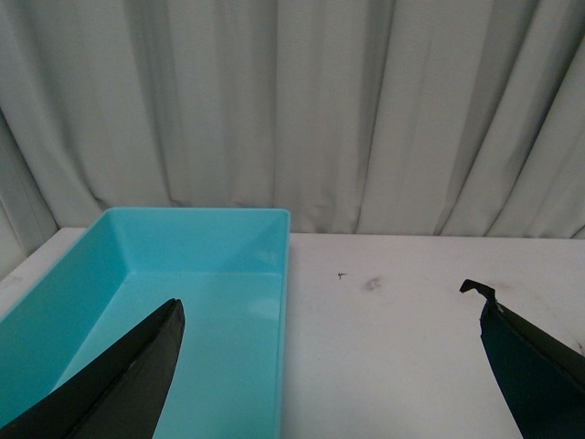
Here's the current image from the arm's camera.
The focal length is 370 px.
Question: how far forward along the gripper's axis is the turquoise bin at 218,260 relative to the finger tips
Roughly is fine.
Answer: Approximately 34 centimeters.

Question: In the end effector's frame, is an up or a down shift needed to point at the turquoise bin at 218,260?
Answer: Down.

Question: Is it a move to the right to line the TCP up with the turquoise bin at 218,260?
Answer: No.

